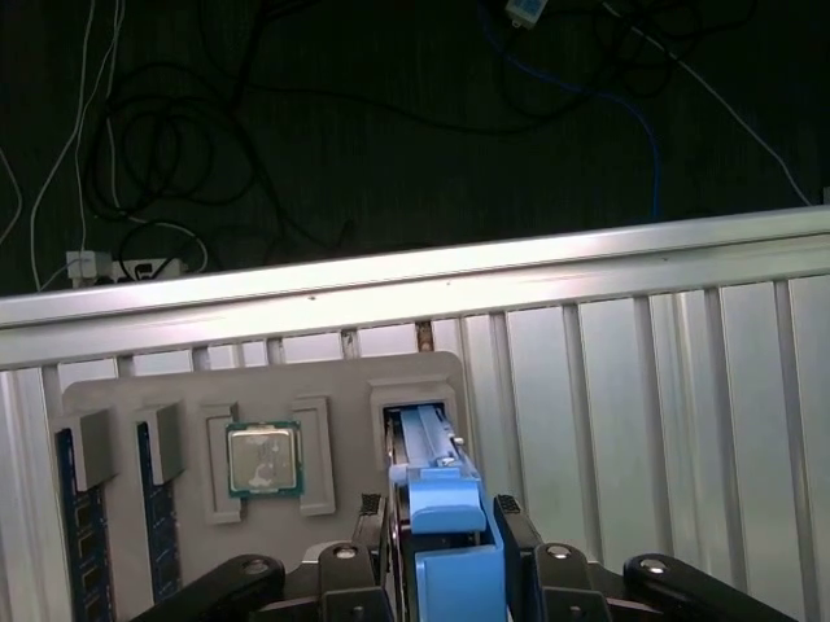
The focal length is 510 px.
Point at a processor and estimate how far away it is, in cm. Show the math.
Position in the image: (266, 459)
Edge pixels: (228, 460), (300, 456)
Size in pixels = √((300 − 228)² + (460 − 456)²) = 72 px
Real size ≈ 3.6 cm
Depth = focal length × real size / size in pixels = 510 × 3.6 / 72 = 25.5 cm
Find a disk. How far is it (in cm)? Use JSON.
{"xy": [427, 449], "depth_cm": 17.0}
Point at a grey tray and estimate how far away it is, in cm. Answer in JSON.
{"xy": [182, 389], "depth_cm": 26.3}
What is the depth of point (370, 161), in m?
1.10
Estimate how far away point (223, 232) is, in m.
1.10
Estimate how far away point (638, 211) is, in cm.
112.3
